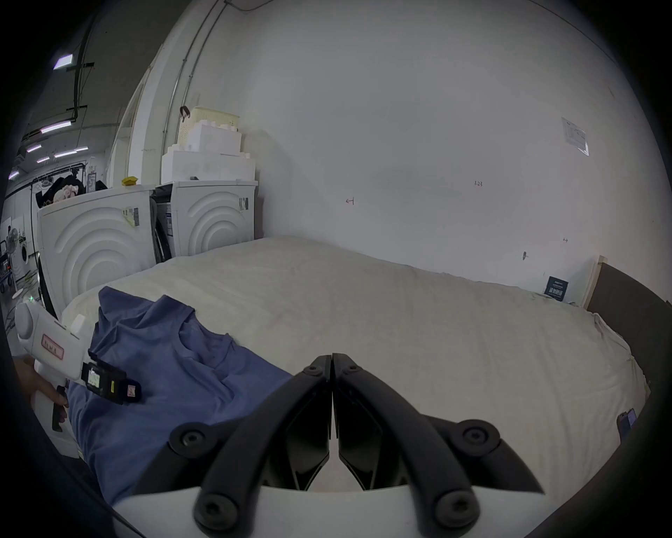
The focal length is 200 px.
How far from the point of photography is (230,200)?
96.9 cm

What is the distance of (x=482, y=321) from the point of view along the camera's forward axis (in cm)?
46.1

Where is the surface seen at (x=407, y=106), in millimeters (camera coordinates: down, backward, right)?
(-824, -746, 362)

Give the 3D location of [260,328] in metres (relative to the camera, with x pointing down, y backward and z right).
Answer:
(0.121, -0.378, -0.156)

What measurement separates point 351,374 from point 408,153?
1.03 m

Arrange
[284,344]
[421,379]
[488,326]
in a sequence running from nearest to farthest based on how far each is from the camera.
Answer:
[421,379]
[284,344]
[488,326]

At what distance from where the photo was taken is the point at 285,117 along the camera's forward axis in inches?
40.27

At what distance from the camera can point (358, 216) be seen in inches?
40.94

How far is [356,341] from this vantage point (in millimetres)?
376

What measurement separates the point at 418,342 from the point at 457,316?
19.9cm

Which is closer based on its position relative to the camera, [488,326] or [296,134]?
[488,326]

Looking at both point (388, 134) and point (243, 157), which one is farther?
point (243, 157)

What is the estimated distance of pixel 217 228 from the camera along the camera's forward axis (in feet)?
3.06

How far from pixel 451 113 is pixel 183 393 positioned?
4.350ft

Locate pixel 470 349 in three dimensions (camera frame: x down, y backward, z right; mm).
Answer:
(177, -353, 298)

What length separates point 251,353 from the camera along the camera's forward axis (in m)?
0.31

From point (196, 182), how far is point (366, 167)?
0.86 m

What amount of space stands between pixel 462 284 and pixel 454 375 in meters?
0.55

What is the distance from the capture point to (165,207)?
67.1 cm

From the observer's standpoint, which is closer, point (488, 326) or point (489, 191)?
point (488, 326)

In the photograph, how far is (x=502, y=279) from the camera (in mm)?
797

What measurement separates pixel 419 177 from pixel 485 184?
1.116 ft

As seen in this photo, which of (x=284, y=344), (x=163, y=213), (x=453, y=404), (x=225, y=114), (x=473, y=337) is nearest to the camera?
(x=453, y=404)
